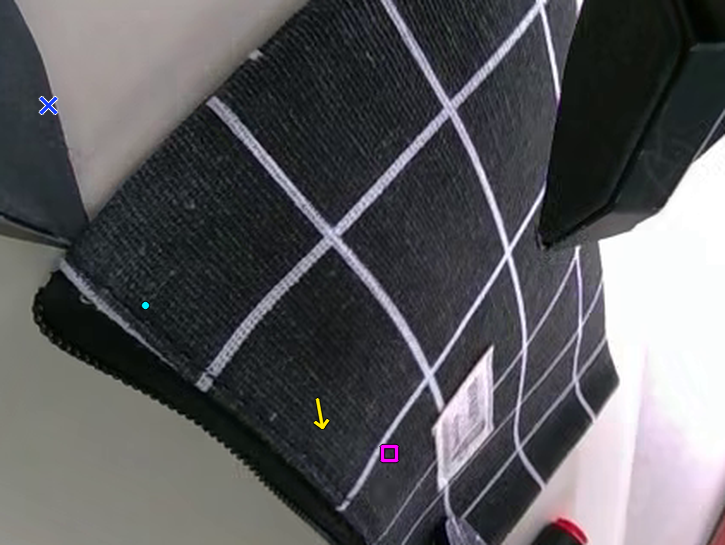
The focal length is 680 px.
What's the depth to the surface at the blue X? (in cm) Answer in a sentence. Its depth is about 9.2cm.
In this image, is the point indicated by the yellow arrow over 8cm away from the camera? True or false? True
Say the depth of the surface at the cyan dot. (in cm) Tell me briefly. 10.8cm.
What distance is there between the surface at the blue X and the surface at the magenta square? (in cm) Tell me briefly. Approximately 11.0cm.
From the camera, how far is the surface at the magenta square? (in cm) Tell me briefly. About 16.5cm.
